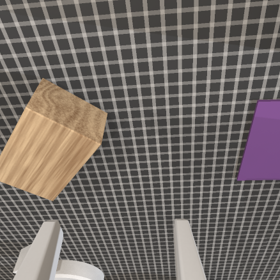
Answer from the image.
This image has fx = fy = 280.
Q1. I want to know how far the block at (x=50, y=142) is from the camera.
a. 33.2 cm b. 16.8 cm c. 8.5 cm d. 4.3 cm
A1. b.

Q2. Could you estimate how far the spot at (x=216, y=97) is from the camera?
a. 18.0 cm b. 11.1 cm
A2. a.

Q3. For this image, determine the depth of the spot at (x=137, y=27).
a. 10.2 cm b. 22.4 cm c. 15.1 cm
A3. c.

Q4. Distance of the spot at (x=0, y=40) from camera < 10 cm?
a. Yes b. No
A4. b.

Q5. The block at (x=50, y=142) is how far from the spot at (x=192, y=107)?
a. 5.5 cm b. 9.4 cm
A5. b.

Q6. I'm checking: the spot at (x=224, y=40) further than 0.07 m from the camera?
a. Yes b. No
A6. a.

